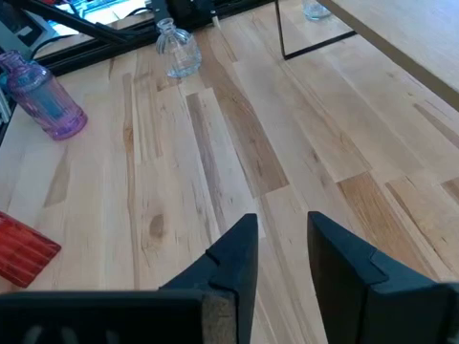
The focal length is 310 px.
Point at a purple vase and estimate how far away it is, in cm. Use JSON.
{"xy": [35, 90], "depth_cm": 42.8}
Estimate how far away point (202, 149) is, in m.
0.405
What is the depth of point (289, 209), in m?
0.322
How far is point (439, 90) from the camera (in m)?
0.191
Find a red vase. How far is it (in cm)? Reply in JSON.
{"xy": [0, 243], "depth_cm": 29.7}
